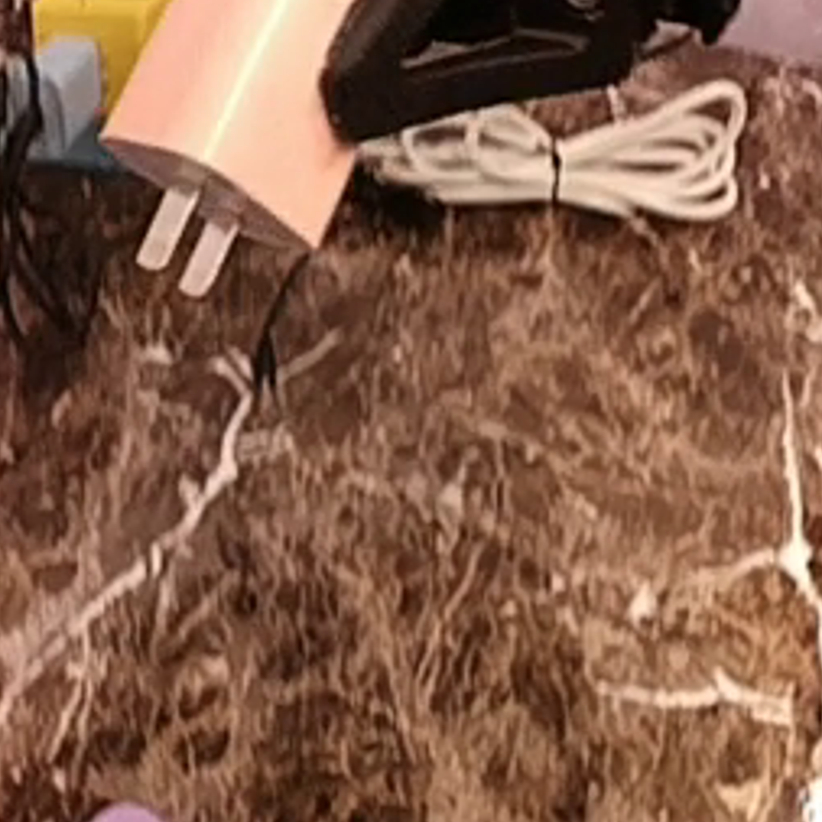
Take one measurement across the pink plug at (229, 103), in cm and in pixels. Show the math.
Physical size: about 3.9 cm
Edges: (141, 59), (354, 165)
Apparent size = sqrt((354 - 141)^2 + (165 - 59)^2) = 238 px
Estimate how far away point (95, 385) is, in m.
0.436
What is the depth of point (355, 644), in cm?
36.2
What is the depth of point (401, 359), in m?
0.463
